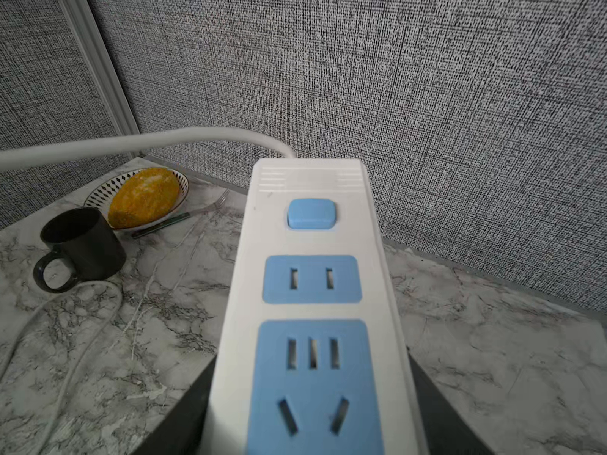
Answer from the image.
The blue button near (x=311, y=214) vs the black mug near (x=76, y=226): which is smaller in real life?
The blue button.
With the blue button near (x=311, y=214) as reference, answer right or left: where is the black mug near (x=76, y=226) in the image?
Left.
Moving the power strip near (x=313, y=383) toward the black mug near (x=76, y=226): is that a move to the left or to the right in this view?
Left.
